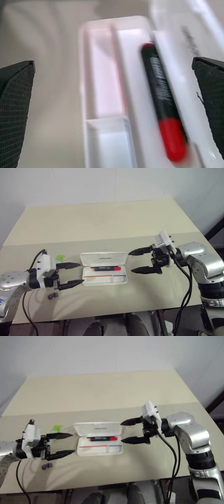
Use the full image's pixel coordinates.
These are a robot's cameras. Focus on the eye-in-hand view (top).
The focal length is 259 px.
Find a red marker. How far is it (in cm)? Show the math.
Location: (162, 108)
Opposite edges: (154, 105), (174, 99)
Apparent span = sqrt((174 - 154)**2 + (105 - 99)**2) = 21 px
Actual span ~ 1.8 cm
Depth = focal length * actual span / apparent span = 259 * 1.8 / 21 = 22.2 cm
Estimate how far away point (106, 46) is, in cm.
30.1
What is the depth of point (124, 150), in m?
0.212
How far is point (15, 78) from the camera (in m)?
0.077
